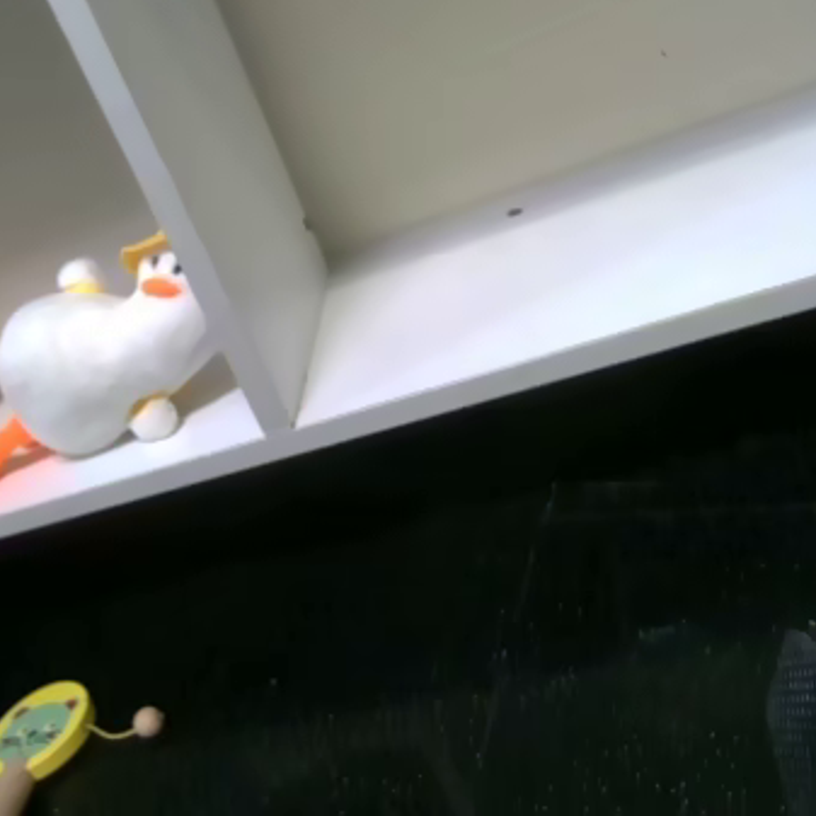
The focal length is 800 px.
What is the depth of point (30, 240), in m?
0.47
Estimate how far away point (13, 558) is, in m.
0.52
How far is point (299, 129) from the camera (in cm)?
44.7
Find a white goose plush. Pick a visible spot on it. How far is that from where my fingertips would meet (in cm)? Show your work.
Where the fingertips would meet: at (306, 669), depth ≈ 9.7 cm
White goose plush: at (100, 352), depth ≈ 34.4 cm
Ahead = object depth - fingertip depth = 34.4 - 9.7 = 24.7 cm
Right of the fingertips ≈ -8.8 cm
Down from the fingertips ≈ -5.0 cm
Straight-line distance = √(ahead² + right² + down²) = √(24.7² + (-8.8)² + (-5.0)²) = 26.7 cm
